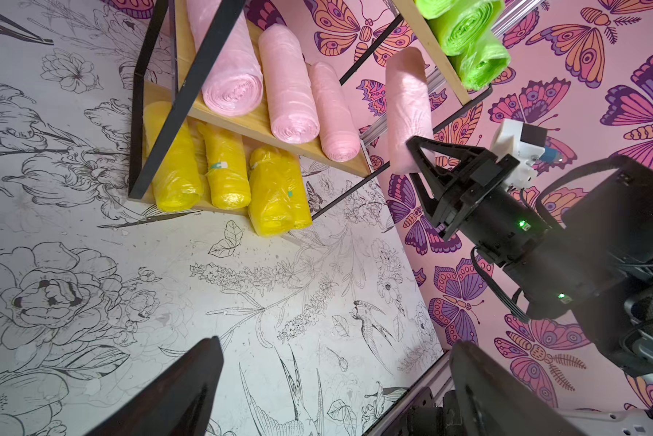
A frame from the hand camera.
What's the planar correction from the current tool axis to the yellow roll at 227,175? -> left by 161 millimetres and down by 26 millimetres
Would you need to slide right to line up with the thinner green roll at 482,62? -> yes
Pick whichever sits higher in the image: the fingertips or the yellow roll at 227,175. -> the yellow roll at 227,175
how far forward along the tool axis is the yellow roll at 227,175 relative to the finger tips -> 281 millimetres
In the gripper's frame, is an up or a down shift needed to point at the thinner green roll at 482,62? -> up
